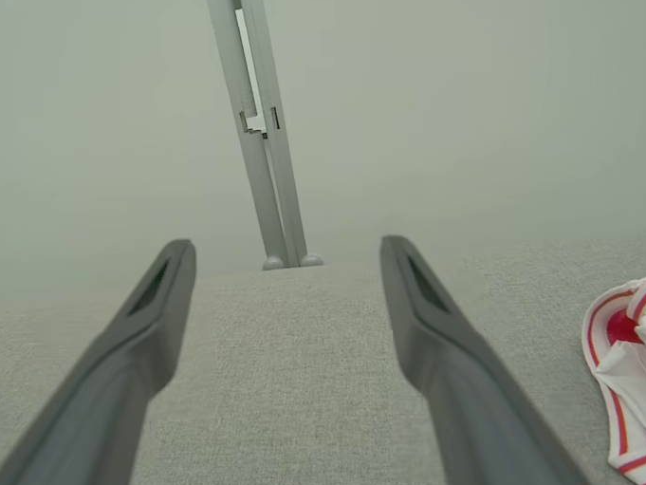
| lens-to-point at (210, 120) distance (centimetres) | 75 |
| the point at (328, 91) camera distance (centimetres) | 71 |
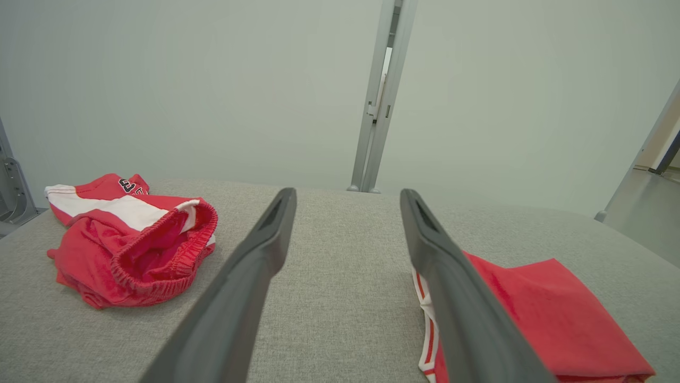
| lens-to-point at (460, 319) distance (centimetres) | 6 |
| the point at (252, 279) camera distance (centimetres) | 7 |
